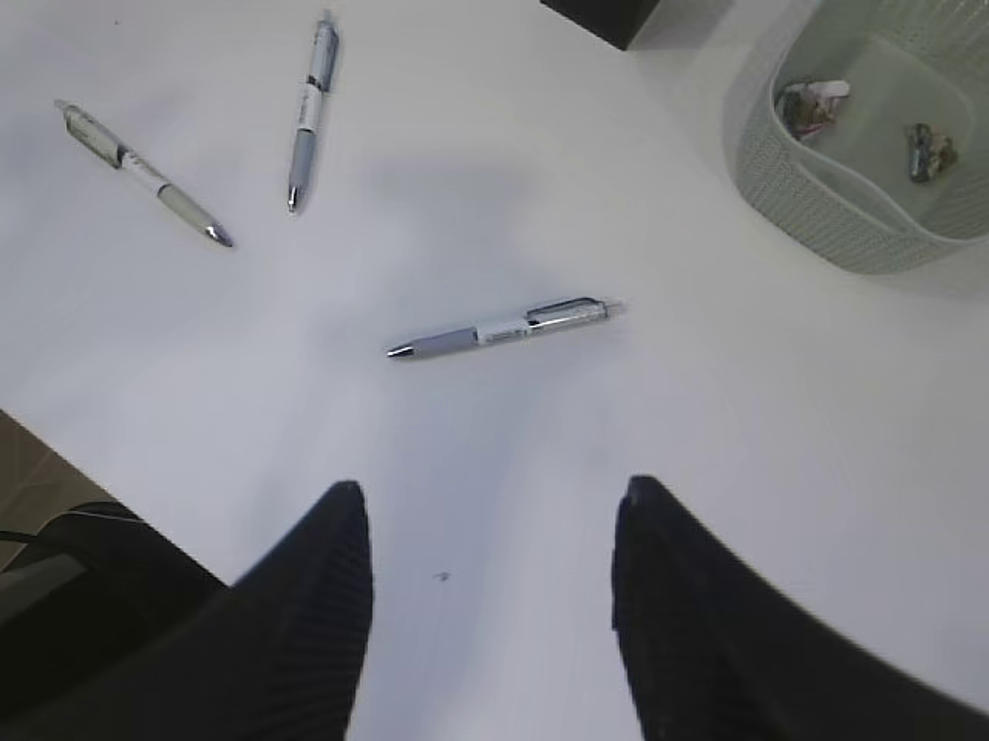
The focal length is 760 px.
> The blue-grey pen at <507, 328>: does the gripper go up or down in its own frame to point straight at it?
Shift down.
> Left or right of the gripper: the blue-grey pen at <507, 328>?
Right, judging by the image.
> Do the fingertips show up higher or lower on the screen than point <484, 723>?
The fingertips are higher in the photo.
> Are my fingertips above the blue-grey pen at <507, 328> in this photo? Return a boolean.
False.
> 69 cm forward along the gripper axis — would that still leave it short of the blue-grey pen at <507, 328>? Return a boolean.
false
